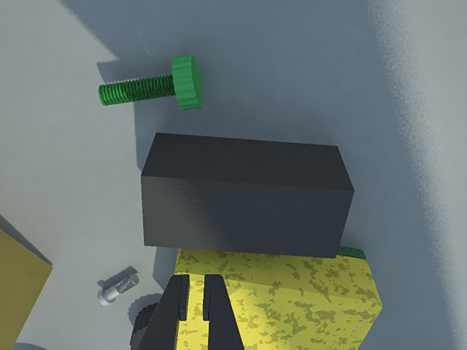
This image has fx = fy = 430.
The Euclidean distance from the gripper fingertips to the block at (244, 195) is 3.7 centimetres.
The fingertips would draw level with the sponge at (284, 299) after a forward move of 2.9 centimetres.
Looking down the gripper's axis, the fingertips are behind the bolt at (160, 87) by 5.5 centimetres.
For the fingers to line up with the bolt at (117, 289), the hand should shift 4.8 centimetres to the left.
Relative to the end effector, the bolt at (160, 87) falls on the left.
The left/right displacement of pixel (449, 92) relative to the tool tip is 9.5 centimetres to the right.
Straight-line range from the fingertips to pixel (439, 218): 12.8 centimetres.
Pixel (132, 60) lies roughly 8.5 centimetres from the fingertips.
